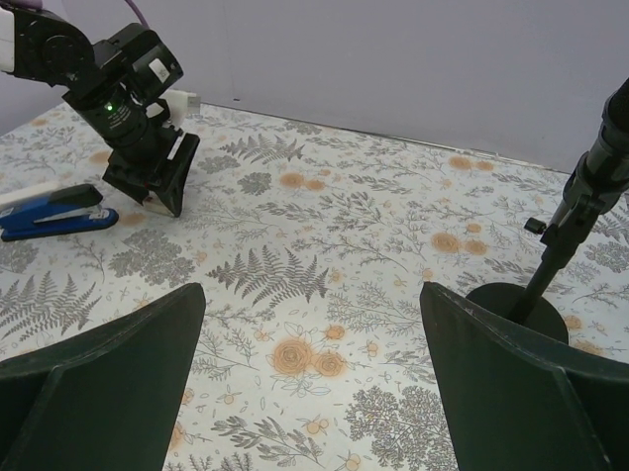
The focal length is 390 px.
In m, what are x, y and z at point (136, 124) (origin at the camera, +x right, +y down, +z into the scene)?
(-0.210, -0.131, 0.457)

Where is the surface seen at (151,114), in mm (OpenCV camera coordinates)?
(-217, -161, 517)

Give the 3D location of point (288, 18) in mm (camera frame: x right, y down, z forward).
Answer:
(-46, -385, 689)

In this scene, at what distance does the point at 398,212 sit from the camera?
0.580 metres

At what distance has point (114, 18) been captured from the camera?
83.0cm

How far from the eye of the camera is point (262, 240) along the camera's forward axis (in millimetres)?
543

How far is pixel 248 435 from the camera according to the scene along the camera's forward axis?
0.362 metres

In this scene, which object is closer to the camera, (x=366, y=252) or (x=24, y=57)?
(x=24, y=57)

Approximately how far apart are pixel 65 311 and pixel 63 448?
0.475m

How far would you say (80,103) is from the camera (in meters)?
0.410

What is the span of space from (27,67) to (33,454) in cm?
40.4

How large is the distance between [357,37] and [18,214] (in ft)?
1.928

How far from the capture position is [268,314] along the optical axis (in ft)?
1.502

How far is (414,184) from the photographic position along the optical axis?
0.628 meters

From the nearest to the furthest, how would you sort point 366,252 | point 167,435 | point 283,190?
point 167,435, point 366,252, point 283,190

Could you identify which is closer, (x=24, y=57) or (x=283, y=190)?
(x=24, y=57)

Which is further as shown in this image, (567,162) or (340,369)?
(567,162)

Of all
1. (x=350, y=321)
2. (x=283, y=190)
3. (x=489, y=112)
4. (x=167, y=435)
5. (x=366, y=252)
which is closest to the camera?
(x=167, y=435)

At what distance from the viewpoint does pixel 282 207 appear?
0.594 m

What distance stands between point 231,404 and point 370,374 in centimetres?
14.5

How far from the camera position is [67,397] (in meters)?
0.068

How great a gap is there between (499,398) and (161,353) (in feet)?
0.285

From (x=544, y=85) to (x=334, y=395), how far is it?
0.563 metres
